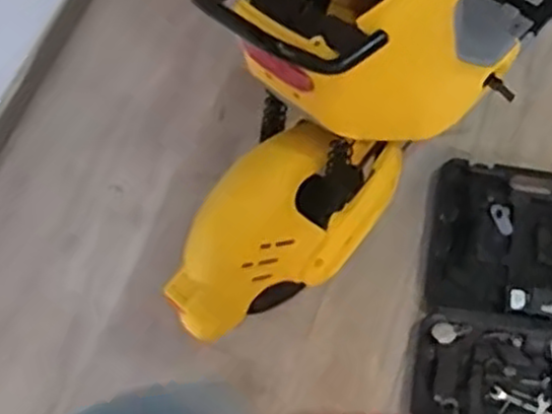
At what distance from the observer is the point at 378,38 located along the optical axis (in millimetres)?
1031

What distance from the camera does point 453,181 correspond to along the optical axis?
5.257ft

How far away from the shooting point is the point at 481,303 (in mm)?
1507

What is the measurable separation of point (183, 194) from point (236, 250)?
443 millimetres

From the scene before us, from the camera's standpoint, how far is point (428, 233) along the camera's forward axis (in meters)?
1.589

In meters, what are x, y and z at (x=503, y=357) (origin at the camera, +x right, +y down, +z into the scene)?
(0.456, 0.299, 1.470)

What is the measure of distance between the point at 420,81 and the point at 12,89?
93.5 cm

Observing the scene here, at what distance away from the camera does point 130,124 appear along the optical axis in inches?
67.35

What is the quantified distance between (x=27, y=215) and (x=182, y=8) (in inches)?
21.73

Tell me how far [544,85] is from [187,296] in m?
0.948

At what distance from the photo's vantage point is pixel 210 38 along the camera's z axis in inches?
67.14

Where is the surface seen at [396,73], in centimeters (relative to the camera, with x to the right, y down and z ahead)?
(18.2, -19.9, 109.7)

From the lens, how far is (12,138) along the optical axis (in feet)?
5.539

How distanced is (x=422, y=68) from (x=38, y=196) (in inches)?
36.10

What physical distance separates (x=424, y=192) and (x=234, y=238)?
0.510 m

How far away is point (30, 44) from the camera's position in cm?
166.3

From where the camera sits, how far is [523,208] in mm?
1548

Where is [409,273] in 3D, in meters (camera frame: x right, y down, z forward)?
(0.287, 0.140, 1.578)
